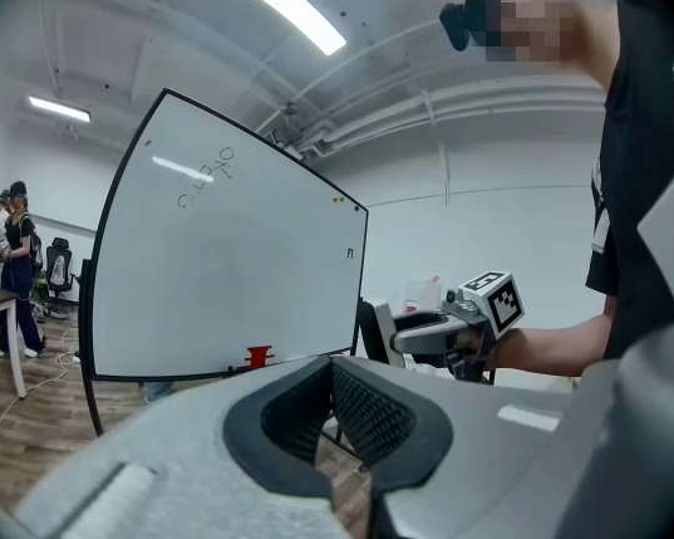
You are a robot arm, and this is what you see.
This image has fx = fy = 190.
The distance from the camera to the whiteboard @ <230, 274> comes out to 58 cm.
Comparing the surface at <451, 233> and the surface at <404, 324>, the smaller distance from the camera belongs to the surface at <404, 324>.
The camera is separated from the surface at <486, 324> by 20 cm.
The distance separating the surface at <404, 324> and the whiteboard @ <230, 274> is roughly 55 cm.
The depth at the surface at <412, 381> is 7 cm.
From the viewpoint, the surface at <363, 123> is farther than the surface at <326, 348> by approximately 66 cm.
